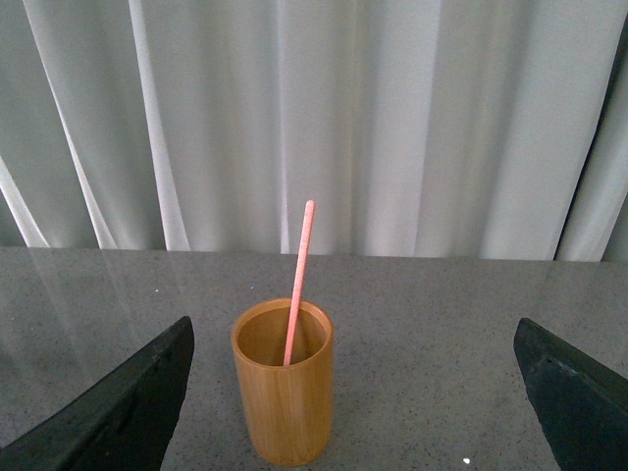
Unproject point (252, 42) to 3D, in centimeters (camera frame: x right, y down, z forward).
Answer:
(-8.2, -26.4, 51.9)

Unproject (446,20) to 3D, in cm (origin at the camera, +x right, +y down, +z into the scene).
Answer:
(15.9, -26.5, 46.5)

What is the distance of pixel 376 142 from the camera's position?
56.7 centimetres

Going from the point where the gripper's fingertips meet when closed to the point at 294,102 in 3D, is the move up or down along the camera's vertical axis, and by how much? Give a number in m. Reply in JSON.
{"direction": "up", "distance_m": 0.210}

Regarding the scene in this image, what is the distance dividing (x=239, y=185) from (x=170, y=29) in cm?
23.9

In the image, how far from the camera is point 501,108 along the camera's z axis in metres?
0.530

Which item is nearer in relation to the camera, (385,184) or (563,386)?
(563,386)

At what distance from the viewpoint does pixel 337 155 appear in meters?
0.578

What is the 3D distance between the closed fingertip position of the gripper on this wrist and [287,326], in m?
0.263

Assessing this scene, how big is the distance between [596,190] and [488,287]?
0.209 m

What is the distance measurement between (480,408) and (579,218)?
0.375 m

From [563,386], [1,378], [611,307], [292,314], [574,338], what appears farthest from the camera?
[611,307]

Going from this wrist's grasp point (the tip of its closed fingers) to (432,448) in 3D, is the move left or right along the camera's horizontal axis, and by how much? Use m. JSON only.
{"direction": "right", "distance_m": 0.102}

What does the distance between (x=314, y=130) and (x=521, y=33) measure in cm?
28.5

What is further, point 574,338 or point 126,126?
point 126,126

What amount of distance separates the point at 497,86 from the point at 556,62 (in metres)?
0.070

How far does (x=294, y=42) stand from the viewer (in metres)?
0.488

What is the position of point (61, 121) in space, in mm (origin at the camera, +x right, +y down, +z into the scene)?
(-384, -181, 587)

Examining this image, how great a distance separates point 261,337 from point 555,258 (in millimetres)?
543

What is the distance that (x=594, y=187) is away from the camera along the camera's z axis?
56.7 centimetres

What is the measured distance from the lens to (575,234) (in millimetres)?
613

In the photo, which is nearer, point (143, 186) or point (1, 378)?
point (1, 378)

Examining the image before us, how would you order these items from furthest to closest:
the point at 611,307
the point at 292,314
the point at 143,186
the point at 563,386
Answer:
the point at 143,186 > the point at 611,307 > the point at 292,314 > the point at 563,386

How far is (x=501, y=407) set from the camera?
15.68 inches

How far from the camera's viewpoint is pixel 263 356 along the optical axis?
0.358m

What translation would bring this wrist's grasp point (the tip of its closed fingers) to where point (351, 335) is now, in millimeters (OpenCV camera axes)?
(40, 98, 397)

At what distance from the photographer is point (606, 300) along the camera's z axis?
55.2 cm
